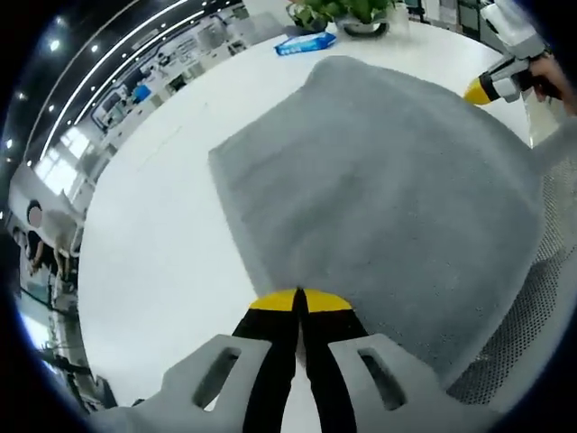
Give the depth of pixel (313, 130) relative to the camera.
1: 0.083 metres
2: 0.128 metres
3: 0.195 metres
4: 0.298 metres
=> 3
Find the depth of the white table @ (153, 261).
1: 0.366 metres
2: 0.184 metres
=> 2
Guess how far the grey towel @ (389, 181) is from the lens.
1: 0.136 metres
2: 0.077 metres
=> 1
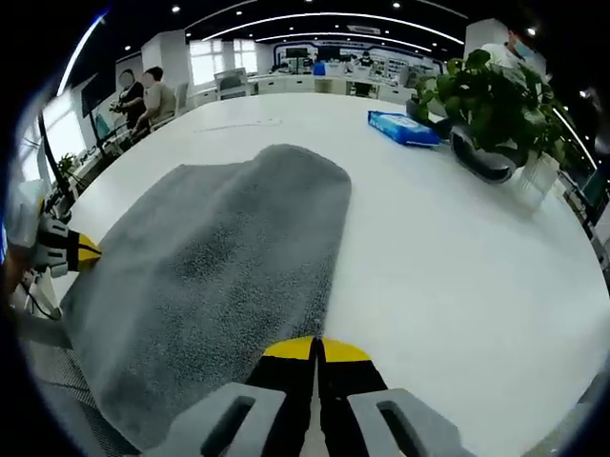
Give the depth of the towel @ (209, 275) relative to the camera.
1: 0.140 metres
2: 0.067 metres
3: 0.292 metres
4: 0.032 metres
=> 1
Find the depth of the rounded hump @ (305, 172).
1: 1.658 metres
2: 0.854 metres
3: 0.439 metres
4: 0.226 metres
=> 4
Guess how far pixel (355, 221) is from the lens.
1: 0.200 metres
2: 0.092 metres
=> 1
